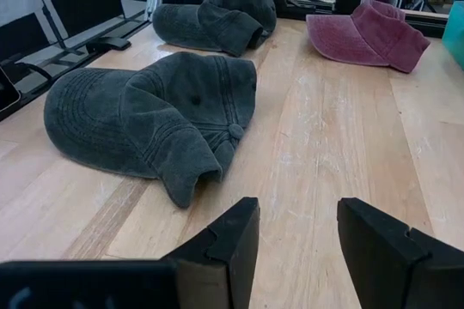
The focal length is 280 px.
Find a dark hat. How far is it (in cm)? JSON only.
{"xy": [227, 26], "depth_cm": 42.5}
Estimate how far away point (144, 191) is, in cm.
23.2
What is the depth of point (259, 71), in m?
0.40
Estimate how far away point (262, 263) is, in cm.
19.3
